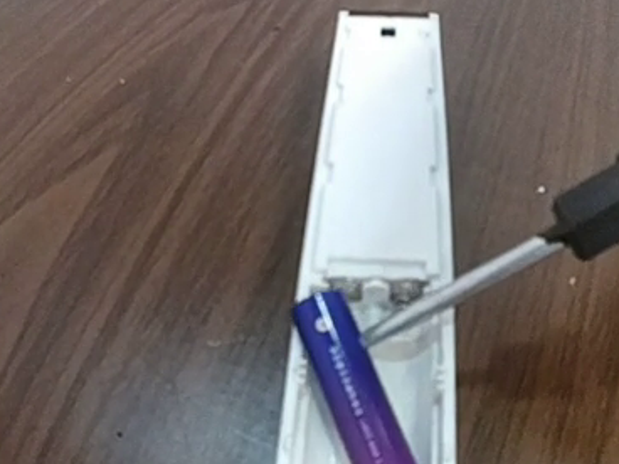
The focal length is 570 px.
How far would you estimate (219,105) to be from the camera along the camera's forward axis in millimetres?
164

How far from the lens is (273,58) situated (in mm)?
178

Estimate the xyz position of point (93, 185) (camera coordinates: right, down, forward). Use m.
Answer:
(-0.058, -0.013, 0.144)

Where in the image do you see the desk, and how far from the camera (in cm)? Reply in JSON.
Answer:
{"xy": [52, 172], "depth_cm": 14.7}

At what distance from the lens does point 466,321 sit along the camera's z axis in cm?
12.6

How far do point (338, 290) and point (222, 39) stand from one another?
0.389 ft

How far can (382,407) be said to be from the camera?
3.42 inches

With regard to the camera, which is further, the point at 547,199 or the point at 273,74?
the point at 273,74

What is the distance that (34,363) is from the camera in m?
0.115

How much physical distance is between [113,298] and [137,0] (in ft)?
0.415

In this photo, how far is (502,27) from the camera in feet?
0.652

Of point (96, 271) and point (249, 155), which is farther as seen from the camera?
point (249, 155)

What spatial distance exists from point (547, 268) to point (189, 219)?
0.092 metres

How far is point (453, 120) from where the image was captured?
0.165 metres

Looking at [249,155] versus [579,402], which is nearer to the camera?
[579,402]

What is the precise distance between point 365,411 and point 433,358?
0.061 ft

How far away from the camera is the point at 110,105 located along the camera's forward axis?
6.41 inches

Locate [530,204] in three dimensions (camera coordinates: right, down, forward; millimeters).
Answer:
(61, -8, 148)
